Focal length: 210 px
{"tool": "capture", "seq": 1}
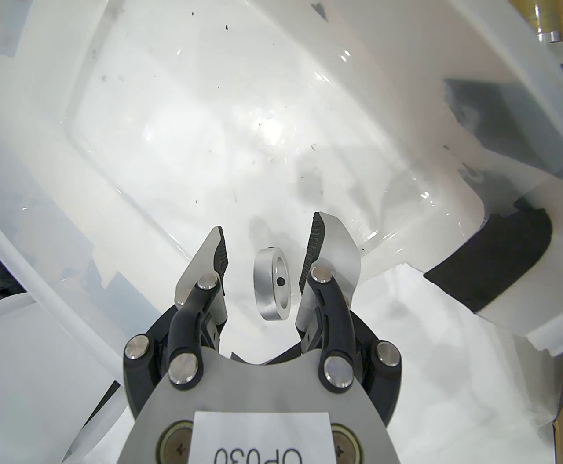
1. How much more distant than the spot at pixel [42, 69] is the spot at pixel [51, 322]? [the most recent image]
9.4 cm.
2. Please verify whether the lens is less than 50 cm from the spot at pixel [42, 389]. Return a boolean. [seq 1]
True
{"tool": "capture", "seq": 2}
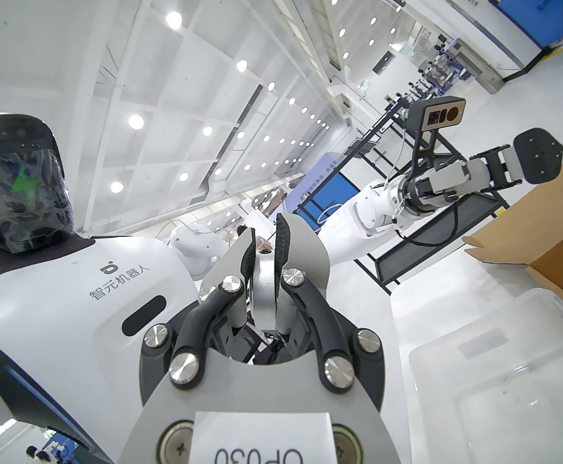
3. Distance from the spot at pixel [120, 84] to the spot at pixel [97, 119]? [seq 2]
59.7 cm.
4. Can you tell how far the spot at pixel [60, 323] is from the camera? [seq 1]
27.6 cm.
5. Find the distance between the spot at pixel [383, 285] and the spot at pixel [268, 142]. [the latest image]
567.6 cm.
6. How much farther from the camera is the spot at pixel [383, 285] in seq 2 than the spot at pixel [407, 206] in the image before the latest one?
107.5 cm.
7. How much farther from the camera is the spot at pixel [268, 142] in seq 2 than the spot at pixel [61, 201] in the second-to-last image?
586.9 cm.
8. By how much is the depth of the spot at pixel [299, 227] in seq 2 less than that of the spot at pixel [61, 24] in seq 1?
4.6 cm.
